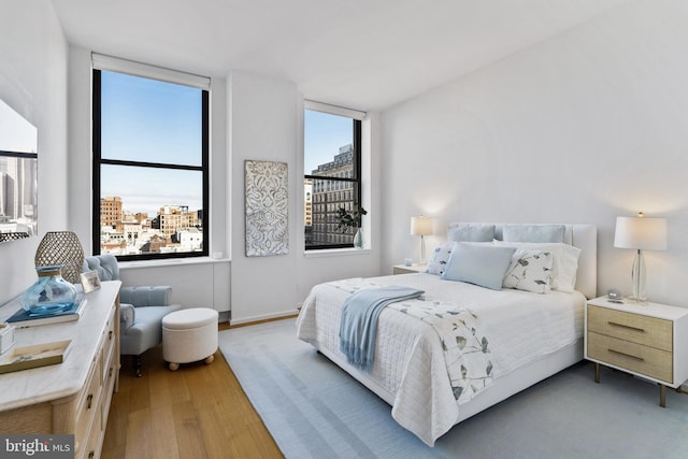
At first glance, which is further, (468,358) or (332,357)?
(332,357)

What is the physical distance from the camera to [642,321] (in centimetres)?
225

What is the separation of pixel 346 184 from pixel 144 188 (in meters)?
2.73

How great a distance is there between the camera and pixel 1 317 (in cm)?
143

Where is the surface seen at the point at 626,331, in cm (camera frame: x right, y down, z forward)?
(197, 71, 232)

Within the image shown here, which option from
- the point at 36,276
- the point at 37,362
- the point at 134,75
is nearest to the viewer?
the point at 37,362

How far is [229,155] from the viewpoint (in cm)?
388

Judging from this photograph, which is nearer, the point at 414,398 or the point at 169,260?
the point at 414,398

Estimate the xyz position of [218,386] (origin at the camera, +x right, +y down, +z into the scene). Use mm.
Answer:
(-929, 1164, 2467)

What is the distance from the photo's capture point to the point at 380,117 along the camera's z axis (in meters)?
5.24

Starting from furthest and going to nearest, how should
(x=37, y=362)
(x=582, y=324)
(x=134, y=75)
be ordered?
(x=134, y=75) → (x=582, y=324) → (x=37, y=362)

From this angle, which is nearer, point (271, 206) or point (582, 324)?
point (582, 324)

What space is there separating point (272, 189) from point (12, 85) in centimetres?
250

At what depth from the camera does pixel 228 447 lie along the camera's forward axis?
182 centimetres

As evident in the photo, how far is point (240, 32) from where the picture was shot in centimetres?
302

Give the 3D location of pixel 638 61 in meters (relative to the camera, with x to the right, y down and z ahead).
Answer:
(2.30, -1.31, 2.60)

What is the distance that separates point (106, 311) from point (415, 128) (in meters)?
4.09

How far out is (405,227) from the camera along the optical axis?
4.82 m

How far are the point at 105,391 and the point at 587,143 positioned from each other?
12.9 feet

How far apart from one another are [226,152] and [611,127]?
3842 mm

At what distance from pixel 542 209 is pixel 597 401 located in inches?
66.2

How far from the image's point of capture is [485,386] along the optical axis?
1.92 m

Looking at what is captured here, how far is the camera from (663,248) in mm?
2320
